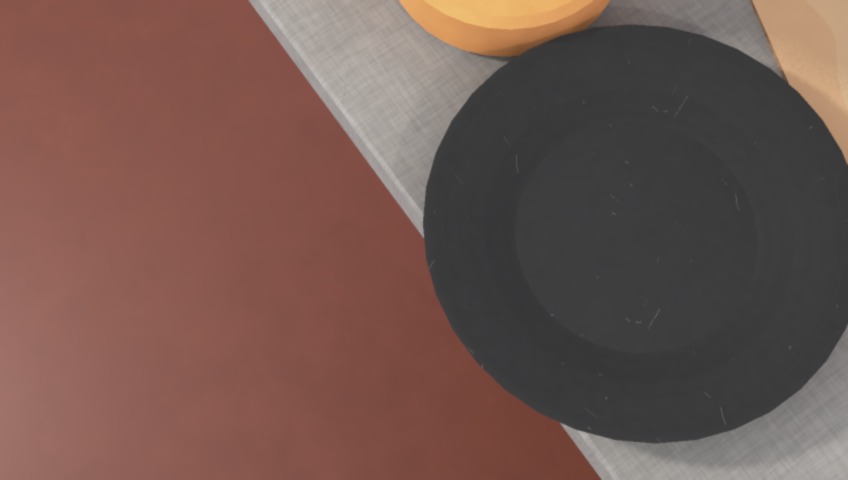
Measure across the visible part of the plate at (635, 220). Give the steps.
Actual size ≈ 18.7 cm
Edges: (635, 25), (635, 441)
Apparent size = 441 − 25 = 416 px
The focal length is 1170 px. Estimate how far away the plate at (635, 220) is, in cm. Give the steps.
Distance from the camera = focal length × actual size ÷ apparent size = 1170 × 18.7 ÷ 416 = 52.6 cm
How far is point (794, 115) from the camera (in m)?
0.52
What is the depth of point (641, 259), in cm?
51.6
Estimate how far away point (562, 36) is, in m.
0.53
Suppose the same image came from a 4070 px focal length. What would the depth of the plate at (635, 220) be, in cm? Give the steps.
Distance from the camera = focal length × actual size ÷ apparent size = 4070 × 18.7 ÷ 416 = 183.0 cm
